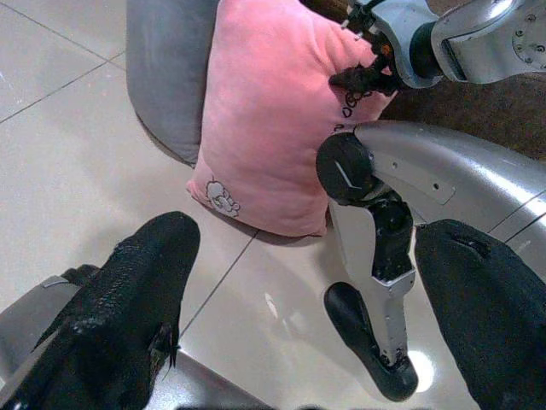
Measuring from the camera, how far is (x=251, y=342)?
59.0 cm

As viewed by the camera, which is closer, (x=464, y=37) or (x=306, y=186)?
(x=464, y=37)

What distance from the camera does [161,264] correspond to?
0.07m

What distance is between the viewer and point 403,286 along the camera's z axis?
1.541 ft

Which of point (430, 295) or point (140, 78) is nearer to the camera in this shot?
point (430, 295)

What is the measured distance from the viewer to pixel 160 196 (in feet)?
2.23

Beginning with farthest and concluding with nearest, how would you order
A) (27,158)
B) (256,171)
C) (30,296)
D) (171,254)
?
(27,158) > (256,171) > (30,296) > (171,254)

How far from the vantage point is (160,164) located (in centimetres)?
71.3

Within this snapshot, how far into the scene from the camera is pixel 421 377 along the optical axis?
1.964 feet

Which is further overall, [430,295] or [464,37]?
[464,37]

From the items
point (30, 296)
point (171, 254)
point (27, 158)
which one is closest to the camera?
point (171, 254)

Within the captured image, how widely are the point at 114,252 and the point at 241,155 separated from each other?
1.528ft

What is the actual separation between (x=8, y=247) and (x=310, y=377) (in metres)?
0.55

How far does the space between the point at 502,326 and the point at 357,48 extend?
1.270 feet

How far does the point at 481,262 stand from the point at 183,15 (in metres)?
0.57

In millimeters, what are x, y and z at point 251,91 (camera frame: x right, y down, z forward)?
(-36, -151, 468)

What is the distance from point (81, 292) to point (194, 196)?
2.096ft

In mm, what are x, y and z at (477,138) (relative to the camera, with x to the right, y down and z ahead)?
(168, -55, 295)

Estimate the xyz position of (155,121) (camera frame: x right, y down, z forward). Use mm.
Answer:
(-244, -164, 692)

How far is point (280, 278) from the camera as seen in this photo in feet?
2.14

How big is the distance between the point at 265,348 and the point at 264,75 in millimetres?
433

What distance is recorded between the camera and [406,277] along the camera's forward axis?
0.46 meters

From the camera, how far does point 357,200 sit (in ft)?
1.37
